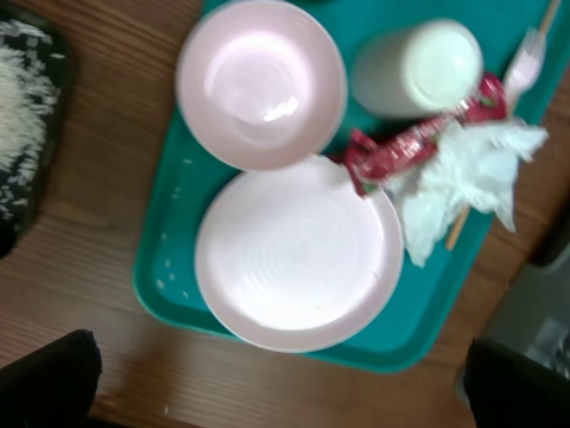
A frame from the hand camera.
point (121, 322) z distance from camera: 36 cm
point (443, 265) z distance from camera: 39 cm
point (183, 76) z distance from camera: 27 cm
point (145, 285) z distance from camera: 34 cm
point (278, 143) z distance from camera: 32 cm
